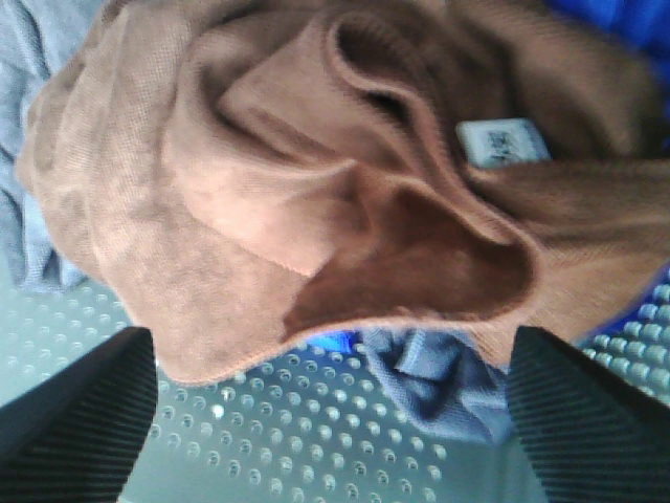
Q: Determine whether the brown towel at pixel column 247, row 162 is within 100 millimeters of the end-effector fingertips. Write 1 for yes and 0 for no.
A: 1
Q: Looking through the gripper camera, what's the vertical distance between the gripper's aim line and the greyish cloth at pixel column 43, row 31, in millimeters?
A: 72 up
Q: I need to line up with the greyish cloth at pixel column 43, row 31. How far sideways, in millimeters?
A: 124 left
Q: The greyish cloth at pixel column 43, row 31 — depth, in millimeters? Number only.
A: 228
